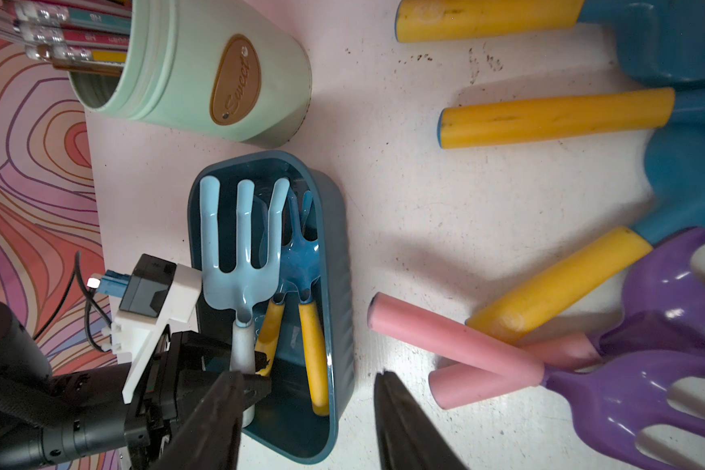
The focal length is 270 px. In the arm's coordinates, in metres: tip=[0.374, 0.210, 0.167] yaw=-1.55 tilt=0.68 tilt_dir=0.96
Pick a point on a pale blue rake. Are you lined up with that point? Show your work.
Pale blue rake: at (243, 243)
Going straight down, the gripper lands at: (404, 301)
Gap right in the image ~ -0.134 m
Gap up in the image ~ 0.029 m
Image right, in the arm's axes = (cos(yaw), sin(yaw)) = (cos(-1.55), sin(-1.55)) = (0.021, -1.000)
Image up, in the arm's axes = (-sin(yaw), cos(yaw)) = (1.000, 0.021)
Move = gap right * image right + gap up * image up = -0.134 * (0.021, -1.000) + 0.029 * (1.000, 0.021) = (0.026, 0.135) m
Goal = tip + move = (0.374, 0.210) + (0.026, 0.135) = (0.400, 0.345) m
Length of the move = sqrt(0.026**2 + 0.135**2) = 0.137 m
Lined up (within 0.02 m)? 0.137 >= 0.02, so no
